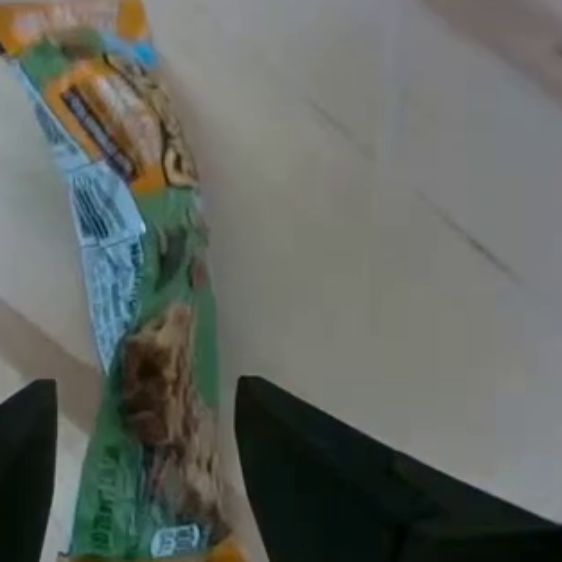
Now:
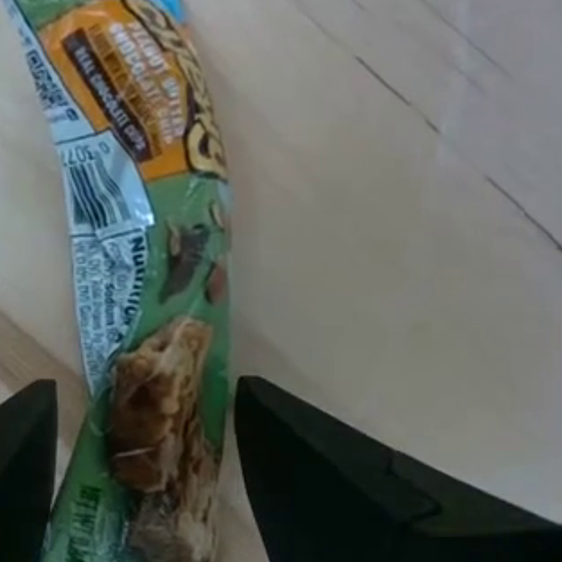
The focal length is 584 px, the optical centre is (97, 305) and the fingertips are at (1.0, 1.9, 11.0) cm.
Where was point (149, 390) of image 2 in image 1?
[152, 363]
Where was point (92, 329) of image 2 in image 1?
[103, 322]
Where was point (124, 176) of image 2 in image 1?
[118, 195]
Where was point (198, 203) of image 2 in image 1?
[177, 210]
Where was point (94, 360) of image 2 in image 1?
[107, 346]
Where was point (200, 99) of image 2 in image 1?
[171, 129]
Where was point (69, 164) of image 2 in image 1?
[73, 188]
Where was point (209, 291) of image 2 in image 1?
[192, 280]
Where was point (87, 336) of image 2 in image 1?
[99, 328]
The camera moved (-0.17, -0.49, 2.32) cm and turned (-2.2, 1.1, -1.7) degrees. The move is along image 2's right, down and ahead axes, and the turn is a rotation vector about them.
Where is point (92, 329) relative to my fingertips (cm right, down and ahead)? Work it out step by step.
Same point in image 1: (103, 322)
Lens distortion: small
Without the rotation = (103, 322) rotated by (2.2, -1.1, 1.7) degrees = (92, 300)
Parallax in y = 300 - 329 = -29 px
Pixels from centre = 300 - 305 = -5 px
Depth = (focal length * move down - pixels from centre * move ahead) / parallax = (584 * (-0.49) - (-5) * 2.32) / (-29) = (-286.16 - (-11.6)) / (-29) = -274.56 / (-29) = 9.5 cm
Right of the camera = (x - centre x) * depth / focal length = (92 - 97) * 9.5 / 584 = -0.1 cm
Down from the camera = (y - centre y) * depth / focal length = (329 - 305) * 9.5 / 584 = 0.4 cm
From the fingertips = (right, down, depth) - fingertips = (-0.1, 0.4, 9.5) - (1.0, 1.9, 11.0) = (-1.1, -1.5, -1.5) cm
Between the fingers? no
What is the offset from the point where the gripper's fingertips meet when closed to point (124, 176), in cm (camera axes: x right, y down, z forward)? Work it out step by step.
Same point in image 1: (118, 195)
Lens distortion: small
Without the rotation = (118, 195) rotated by (2.2, -1.1, 1.7) degrees = (111, 172)
Parallax in x = 111 - 124 = -13 px
Pixels from centre = 111 - 97 = 14 px
Depth = (focal length * move right - pixels from centre * move ahead) / parallax = (584 * (-0.17) - 14 * 2.32) / (-13) = (-99.28 - 32.48) / (-13) = -131.76 / (-13) = 10.1 cm
Right of the camera = (x - centre x) * depth / focal length = (124 - 97) * 10.1 / 584 = 0.5 cm
Down from the camera = (y - centre y) * depth / focal length = (176 - 305) * 10.1 / 584 = -2.2 cm
From the fingertips = (right, down, depth) - fingertips = (0.5, -2.2, 10.1) - (1.0, 1.9, 11.0) = (-0.5, -4.1, -0.9) cm
Between the fingers? no
